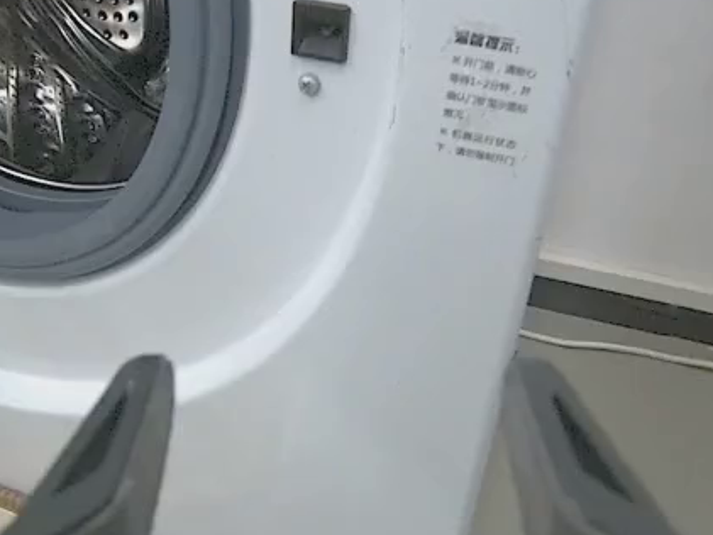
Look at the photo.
Input: distance from camera to point (205, 397)?
Output: 42.9 cm
Input: Tell me if point (359, 49) is nearer to the camera than 15 cm. Reply YES or NO.
Output: NO
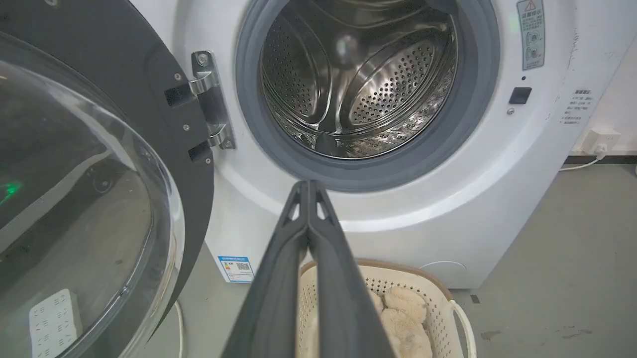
Input: distance from camera to point (95, 134)?
Output: 19.2 cm
Input: Tell me if point (202, 185) is nearer to the camera than 20 cm. Reply YES or NO.
Output: NO
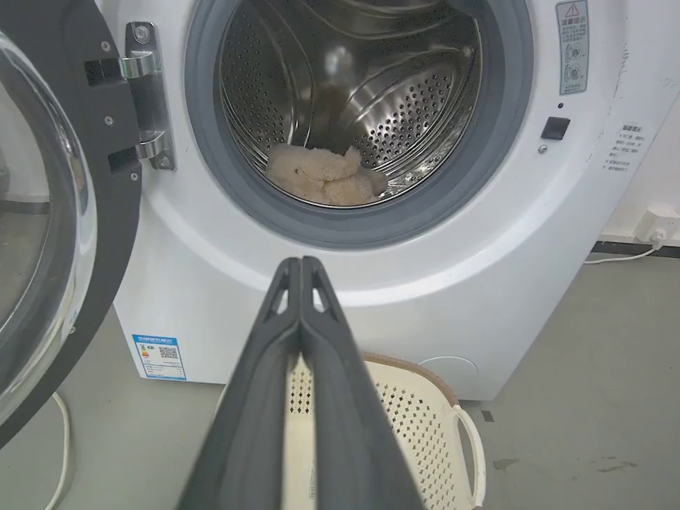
Input: distance from camera to point (139, 461)?
Output: 49.2 cm
Input: Tell me if point (105, 399) is nearer to the camera than 90 cm. Reply YES or NO.
Output: YES
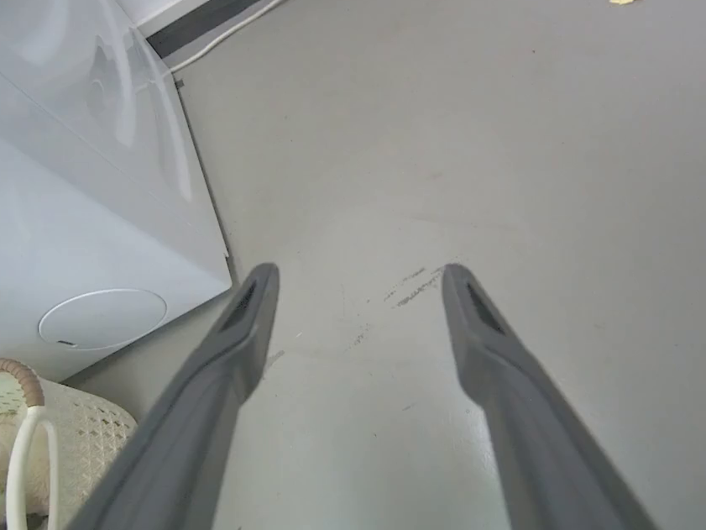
Input: distance from camera to point (13, 288)?
Output: 31.9 cm
Input: Tell me if point (348, 225) is nearer to the camera than 60 cm. Reply YES or NO.
Output: YES
